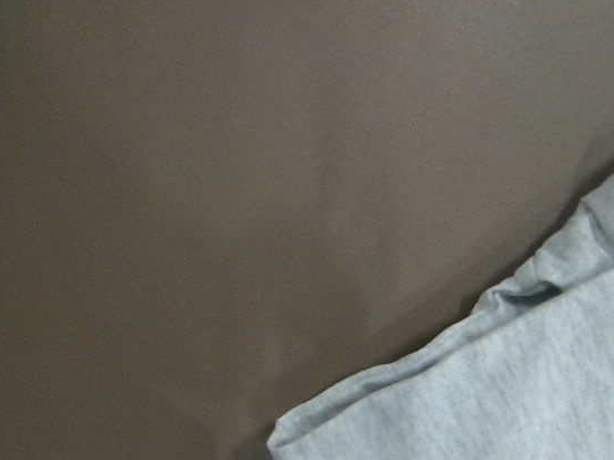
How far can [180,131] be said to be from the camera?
0.152 m

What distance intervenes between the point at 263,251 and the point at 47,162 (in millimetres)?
66

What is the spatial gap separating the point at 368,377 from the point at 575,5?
0.488 feet

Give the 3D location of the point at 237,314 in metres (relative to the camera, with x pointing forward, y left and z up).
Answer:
(0.159, 0.021, -0.026)

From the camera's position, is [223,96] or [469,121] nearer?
[223,96]

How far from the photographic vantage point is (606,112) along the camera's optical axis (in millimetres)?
191

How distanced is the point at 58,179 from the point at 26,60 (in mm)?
33

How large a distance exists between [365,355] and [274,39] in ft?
0.341

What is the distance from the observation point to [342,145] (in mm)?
165

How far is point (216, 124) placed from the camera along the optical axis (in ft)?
0.506

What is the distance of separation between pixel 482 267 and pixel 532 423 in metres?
0.052

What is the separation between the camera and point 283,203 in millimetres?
161

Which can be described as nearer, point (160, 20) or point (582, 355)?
point (160, 20)

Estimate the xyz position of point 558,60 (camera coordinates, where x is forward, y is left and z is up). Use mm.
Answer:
(184, -88, 60)

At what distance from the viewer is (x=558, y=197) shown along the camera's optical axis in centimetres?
18.7

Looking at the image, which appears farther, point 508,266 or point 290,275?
point 508,266

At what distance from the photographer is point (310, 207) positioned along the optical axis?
0.163 m

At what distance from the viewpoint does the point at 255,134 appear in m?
0.158

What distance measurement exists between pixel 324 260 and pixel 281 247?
0.049 ft

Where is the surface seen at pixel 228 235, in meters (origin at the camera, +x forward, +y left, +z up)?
(0.157, 0.024, -0.002)

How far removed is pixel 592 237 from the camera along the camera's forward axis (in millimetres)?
175
